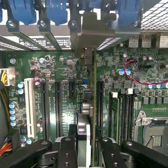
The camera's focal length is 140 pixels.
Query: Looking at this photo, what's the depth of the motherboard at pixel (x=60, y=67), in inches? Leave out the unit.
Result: 7.9
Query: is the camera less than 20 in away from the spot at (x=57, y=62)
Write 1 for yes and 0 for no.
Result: 1
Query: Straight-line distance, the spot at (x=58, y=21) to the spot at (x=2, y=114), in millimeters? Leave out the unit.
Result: 172
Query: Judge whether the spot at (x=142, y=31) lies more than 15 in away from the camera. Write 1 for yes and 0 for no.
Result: 0
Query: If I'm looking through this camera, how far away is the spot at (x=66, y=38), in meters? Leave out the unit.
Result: 0.131
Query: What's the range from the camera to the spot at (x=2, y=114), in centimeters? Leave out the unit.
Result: 19.3
